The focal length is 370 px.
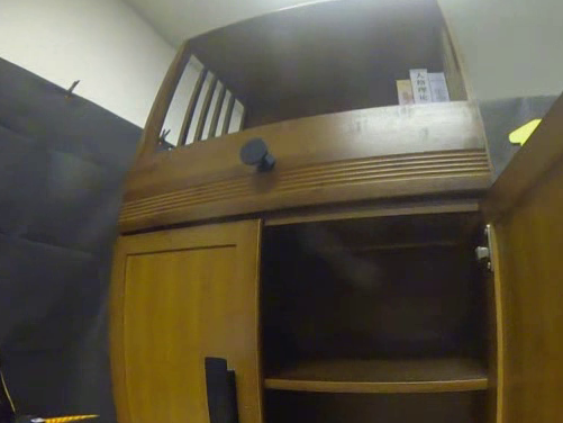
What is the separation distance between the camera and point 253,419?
353 mm

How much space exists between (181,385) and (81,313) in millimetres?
837

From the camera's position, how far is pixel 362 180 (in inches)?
16.08

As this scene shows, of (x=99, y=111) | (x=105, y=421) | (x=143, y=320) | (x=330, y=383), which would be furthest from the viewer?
(x=99, y=111)

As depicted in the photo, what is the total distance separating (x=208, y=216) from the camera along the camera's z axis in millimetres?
472

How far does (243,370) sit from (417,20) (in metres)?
0.79

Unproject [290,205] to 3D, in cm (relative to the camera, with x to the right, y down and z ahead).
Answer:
(1.0, -0.8, 43.1)

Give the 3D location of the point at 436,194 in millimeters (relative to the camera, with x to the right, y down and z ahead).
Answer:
(167, -26, 369)

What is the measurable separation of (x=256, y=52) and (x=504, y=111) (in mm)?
875

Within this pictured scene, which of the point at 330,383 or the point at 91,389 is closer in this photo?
the point at 330,383

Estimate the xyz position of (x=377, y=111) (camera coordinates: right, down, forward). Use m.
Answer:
(0.116, -0.151, 0.445)

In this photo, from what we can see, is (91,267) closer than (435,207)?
No

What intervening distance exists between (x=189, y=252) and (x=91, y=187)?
3.122ft

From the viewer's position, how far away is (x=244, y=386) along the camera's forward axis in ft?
1.22

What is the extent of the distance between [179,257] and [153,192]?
0.442 ft

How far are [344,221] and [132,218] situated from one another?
0.33 metres

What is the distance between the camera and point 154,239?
49.8 cm

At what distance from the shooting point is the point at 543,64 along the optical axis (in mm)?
1068

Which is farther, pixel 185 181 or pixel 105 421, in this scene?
pixel 105 421

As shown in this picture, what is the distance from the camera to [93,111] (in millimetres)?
1284

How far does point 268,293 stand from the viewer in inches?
16.86

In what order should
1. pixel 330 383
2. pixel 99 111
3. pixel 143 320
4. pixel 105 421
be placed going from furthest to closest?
pixel 99 111 → pixel 105 421 → pixel 143 320 → pixel 330 383

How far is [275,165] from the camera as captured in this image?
463 millimetres
